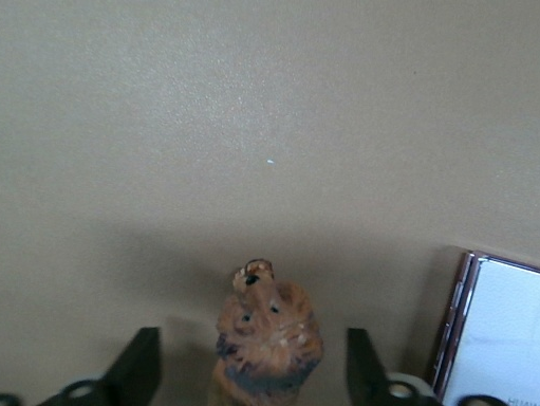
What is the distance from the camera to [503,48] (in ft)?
0.58

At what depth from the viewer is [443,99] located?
0.588ft

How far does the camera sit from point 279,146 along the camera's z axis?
0.590 feet

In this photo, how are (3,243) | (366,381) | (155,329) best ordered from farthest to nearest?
(3,243), (155,329), (366,381)

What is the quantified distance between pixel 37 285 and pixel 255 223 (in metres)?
0.10

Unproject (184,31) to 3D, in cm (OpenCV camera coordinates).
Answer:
(-3.7, -7.4, 17.5)

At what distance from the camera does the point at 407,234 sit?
0.603 ft

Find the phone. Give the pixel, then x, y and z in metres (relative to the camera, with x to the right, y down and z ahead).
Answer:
(529, 355), at (0.114, 0.067, 0.177)

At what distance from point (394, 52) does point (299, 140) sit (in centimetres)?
5.7

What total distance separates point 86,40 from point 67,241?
0.09 m

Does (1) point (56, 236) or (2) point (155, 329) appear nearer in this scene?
(2) point (155, 329)

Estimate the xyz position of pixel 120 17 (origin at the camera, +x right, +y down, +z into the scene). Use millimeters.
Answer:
(-64, -80, 174)

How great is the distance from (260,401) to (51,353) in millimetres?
113

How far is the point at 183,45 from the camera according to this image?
176 millimetres

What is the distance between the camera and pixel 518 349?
0.578ft

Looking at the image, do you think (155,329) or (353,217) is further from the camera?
(353,217)

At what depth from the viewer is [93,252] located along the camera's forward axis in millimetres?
182

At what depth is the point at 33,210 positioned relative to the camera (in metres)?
0.18
